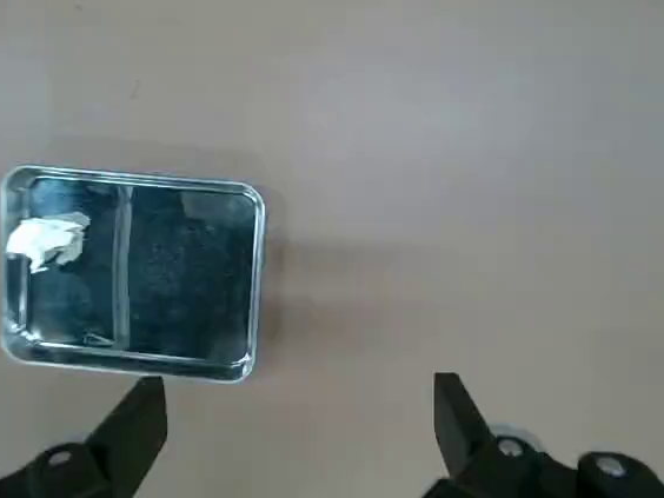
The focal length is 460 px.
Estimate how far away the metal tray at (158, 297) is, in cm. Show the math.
True size ≈ 27.0 cm
Opposite edges: (2, 263), (259, 284)
Size in the image = √((259 − 2)² + (284 − 263)²) = 258 px
Distance = focal length × true size / size in the image = 460 × 27.0 / 258 = 48.1 cm
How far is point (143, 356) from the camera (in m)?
0.471
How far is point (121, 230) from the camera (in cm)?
46.0
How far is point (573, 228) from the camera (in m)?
0.442
